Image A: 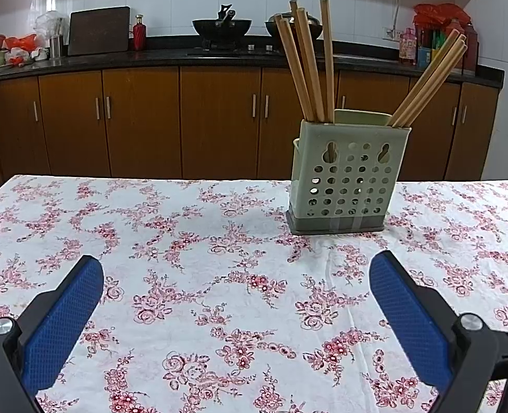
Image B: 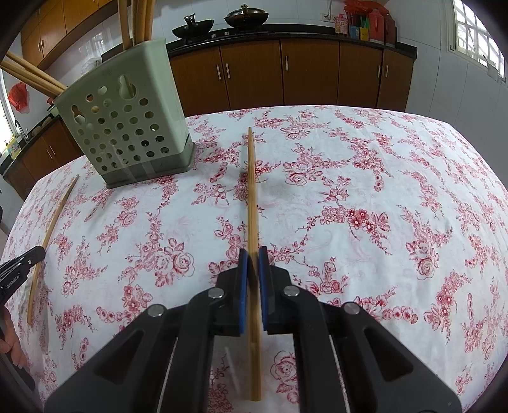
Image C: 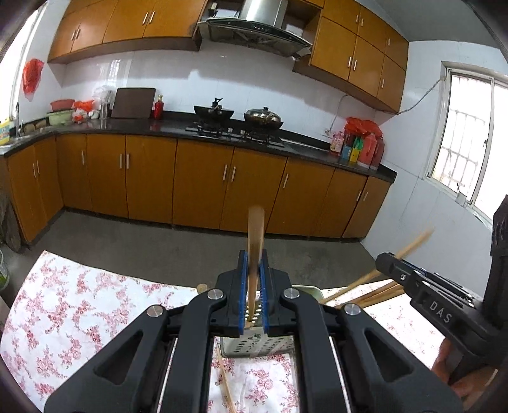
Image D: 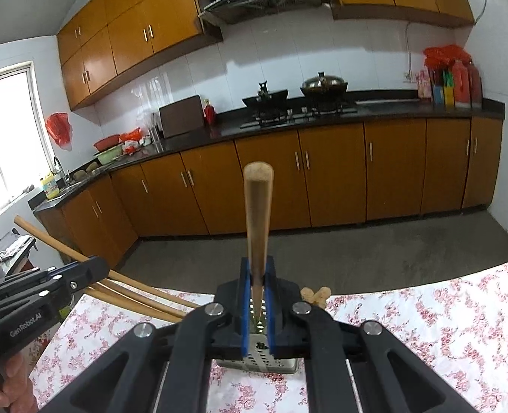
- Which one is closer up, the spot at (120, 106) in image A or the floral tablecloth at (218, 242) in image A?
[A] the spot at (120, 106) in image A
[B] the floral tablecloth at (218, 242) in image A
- B
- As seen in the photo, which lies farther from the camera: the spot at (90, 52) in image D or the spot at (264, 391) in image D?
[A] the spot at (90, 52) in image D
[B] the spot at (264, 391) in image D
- A
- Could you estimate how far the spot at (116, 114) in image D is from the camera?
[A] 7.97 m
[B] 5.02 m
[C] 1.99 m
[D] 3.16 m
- C
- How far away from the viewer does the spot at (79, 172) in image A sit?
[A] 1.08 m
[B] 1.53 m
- B
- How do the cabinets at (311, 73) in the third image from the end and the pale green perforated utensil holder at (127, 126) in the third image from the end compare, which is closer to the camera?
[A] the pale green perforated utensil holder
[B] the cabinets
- A
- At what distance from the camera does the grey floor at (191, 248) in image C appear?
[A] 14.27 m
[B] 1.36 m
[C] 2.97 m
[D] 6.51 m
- B
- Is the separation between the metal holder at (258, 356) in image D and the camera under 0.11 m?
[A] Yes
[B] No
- B
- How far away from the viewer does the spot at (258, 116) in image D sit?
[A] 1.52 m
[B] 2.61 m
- A
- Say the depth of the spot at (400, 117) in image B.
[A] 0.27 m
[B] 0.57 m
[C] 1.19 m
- A
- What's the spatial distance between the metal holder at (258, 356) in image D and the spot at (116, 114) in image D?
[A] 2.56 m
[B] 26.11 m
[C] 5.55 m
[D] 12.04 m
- A
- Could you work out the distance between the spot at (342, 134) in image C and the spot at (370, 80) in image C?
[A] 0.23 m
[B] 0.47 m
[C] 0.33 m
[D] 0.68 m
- D
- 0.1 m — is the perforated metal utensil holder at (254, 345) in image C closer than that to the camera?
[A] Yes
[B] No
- B
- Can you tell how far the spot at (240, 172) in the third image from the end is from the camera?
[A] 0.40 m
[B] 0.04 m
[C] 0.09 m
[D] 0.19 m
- D
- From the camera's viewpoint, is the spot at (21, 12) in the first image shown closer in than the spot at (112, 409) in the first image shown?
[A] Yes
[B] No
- B
